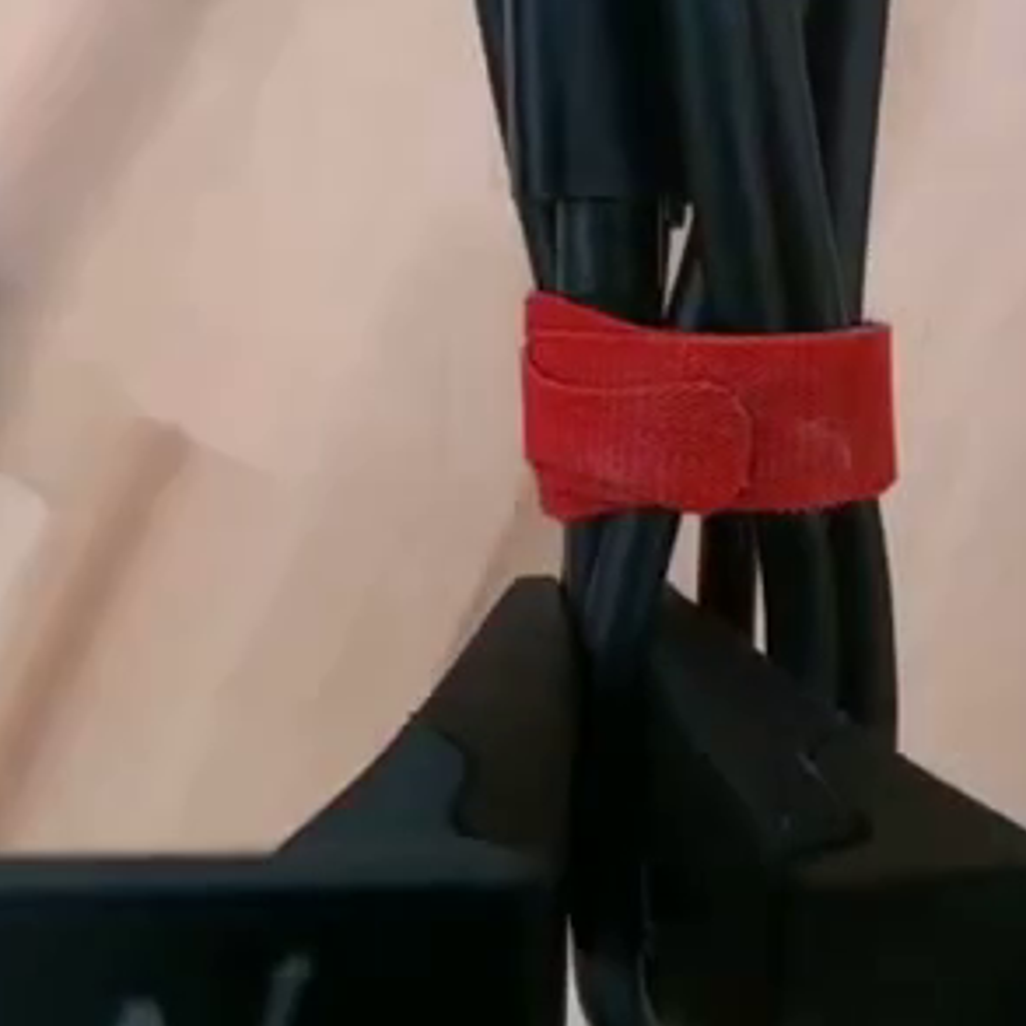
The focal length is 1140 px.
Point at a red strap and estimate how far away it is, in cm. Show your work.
Position in the image: (709, 404)
Edges: (523, 407), (894, 407)
Apparent size = 894 − 523 = 371 px
Physical size ≈ 3.0 cm
Distance = focal length × physical size / apparent size = 1140 × 3.0 / 371 = 9.2 cm
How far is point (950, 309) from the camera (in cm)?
24.9
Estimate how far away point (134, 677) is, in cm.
25.2
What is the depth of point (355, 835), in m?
0.061
